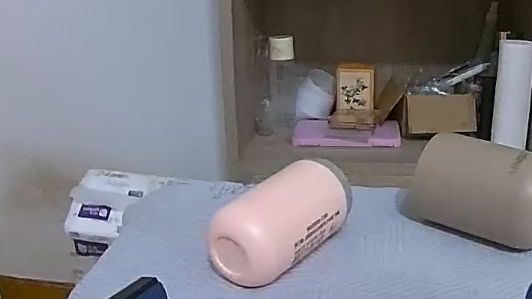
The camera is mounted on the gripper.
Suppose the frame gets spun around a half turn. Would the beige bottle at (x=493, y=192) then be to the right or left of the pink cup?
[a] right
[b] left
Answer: b
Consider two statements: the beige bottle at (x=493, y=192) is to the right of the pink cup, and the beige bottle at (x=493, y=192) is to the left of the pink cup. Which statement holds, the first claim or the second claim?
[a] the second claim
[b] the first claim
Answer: b
